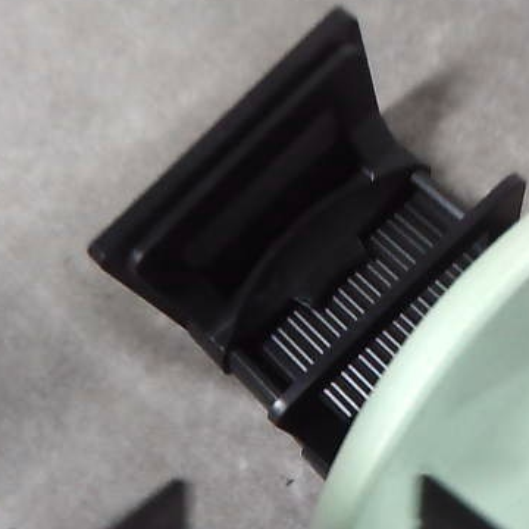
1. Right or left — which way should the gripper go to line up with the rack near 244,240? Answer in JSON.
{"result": "left"}
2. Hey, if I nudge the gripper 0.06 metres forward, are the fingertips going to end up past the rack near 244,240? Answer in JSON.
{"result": false}
